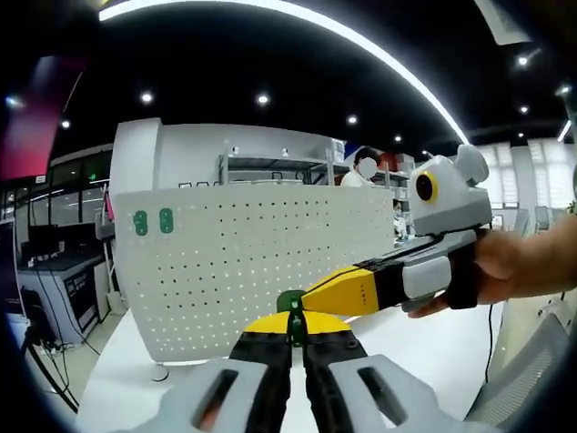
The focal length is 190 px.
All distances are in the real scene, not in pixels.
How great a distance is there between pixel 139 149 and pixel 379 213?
2766 mm

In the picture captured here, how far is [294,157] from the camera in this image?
8.322 ft

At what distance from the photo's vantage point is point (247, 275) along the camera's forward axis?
1.163ft

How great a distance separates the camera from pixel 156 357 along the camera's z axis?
25.7 cm

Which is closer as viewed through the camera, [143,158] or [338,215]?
[338,215]

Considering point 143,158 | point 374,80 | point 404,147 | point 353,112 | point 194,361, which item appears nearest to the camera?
point 194,361

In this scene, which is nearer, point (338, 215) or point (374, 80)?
point (338, 215)

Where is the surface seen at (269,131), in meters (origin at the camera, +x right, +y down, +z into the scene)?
(-0.320, -1.443, 3.036)

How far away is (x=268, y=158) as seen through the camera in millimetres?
2378

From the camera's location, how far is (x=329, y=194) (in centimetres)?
43.7

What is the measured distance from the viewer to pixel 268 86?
2.303 metres

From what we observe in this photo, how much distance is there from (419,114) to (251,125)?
3229mm

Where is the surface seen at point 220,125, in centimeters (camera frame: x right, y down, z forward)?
(-107.1, -143.0, 266.7)

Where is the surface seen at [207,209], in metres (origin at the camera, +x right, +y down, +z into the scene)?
(-0.147, -0.013, 0.326)

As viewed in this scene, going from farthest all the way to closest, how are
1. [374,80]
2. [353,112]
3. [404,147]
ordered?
[404,147]
[353,112]
[374,80]

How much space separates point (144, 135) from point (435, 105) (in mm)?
4132

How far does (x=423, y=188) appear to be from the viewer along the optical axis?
0.436 feet

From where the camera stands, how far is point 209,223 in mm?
328

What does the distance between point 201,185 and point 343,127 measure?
2918 mm

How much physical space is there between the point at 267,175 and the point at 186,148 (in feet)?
4.393

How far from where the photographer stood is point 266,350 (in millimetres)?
62

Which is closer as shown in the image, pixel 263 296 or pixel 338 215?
pixel 263 296
